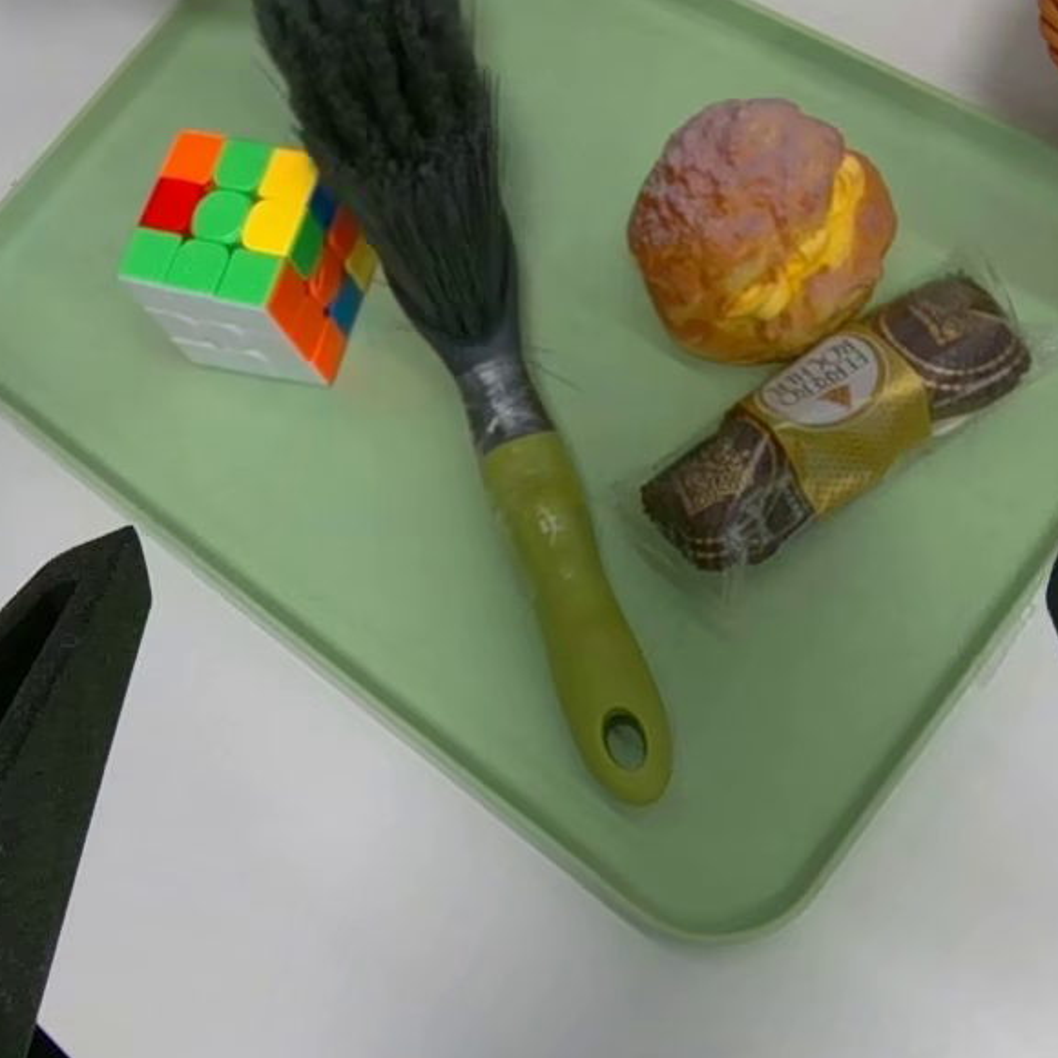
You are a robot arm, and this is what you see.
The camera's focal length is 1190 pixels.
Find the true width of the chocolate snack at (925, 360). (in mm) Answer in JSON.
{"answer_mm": 41}
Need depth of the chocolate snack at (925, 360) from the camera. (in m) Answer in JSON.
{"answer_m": 0.331}
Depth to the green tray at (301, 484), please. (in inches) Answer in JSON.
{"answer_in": 15.7}
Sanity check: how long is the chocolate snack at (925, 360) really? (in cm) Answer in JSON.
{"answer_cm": 11.5}
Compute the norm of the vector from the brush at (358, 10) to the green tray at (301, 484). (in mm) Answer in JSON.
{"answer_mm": 149}
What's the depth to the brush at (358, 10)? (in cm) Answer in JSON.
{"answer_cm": 36.3}
